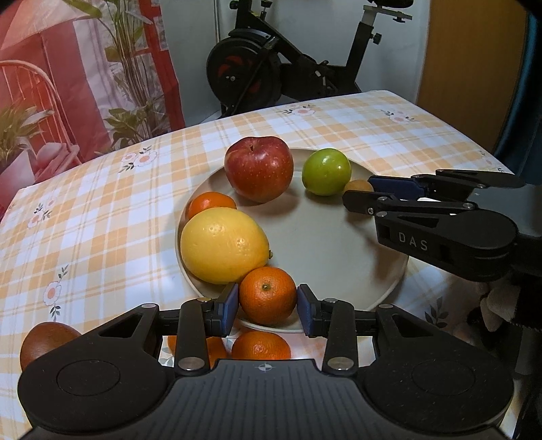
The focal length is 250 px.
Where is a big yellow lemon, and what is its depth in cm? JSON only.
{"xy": [223, 245], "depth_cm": 15.9}
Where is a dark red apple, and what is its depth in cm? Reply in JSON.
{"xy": [258, 165], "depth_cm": 20.3}
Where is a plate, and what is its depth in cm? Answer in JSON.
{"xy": [328, 248], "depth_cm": 20.7}
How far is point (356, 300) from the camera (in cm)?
16.7
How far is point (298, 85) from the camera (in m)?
1.079
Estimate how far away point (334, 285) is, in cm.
18.4
